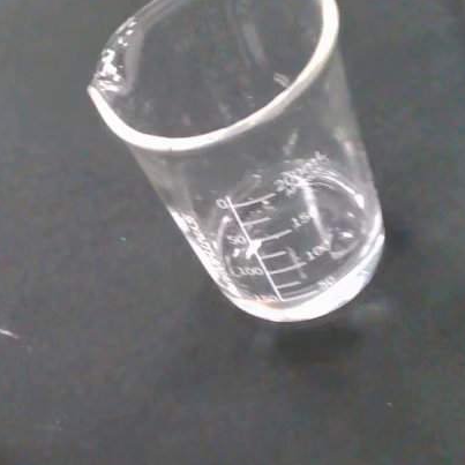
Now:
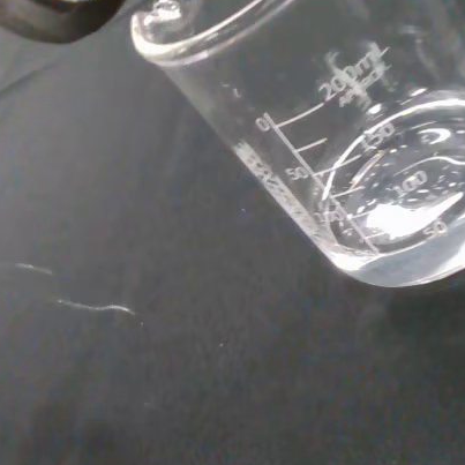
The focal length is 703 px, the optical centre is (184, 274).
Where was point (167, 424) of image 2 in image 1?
[77, 445]
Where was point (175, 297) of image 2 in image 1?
[63, 321]
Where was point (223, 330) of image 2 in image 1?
[121, 355]
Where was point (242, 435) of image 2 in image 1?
[158, 452]
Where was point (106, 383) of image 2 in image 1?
out of view
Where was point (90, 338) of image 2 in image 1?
out of view
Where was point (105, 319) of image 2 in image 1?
out of view
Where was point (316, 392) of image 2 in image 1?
[223, 412]
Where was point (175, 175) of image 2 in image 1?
[39, 196]
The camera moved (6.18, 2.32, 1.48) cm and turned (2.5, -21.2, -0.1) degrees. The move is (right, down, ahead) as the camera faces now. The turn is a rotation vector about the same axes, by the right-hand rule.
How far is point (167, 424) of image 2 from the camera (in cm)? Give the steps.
In image 1: (77, 445)
Lens distortion: small
Without the rotation = (77, 445) rotated by (-2.5, 21.2, 0.1) degrees = (340, 481)
Parallax in x = 340 − 167 = 173 px
Pixels from centre = 340 − 184 = 156 px
Depth = (focal length × move right − pixels from centre × move ahead) ÷ parallax = (703 × 6.18 − 156 × 1.48) ÷ 173 = (4344.54 − 230.88) ÷ 173 = 4113.66 ÷ 173 = 23.8 cm
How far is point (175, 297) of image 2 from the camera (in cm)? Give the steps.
In image 1: (63, 321)
Lens distortion: small
Without the rotation = (63, 321) rotated by (-2.5, 21.2, 0.1) degrees = (326, 353)
Parallax in x = 326 − 175 = 151 px
Pixels from centre = 326 − 184 = 142 px
Depth = (focal length × move right − pixels from centre × move ahead) ÷ parallax = (703 × 6.18 − 142 × 1.48) ÷ 151 = (4344.54 − 210.16) ÷ 151 = 4134.38 ÷ 151 = 27.4 cm
